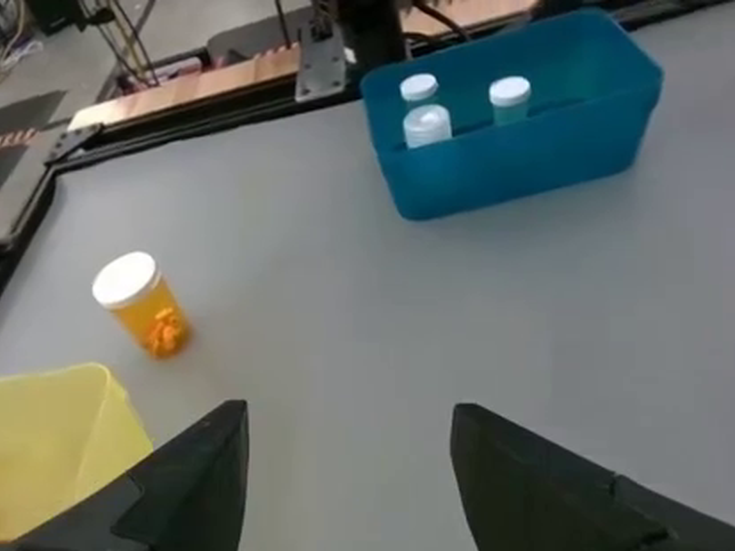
### If the photo were flipped vertically, which side would the orange bottle at (139, 304) be on, right or left?
left

### To turn away from the blue bin at (508, 132), should the wrist camera pan left or right?
left

### If only the right half of the picture were blacked out, would the blue bin at (508, 132) be mostly blacked out too?
yes

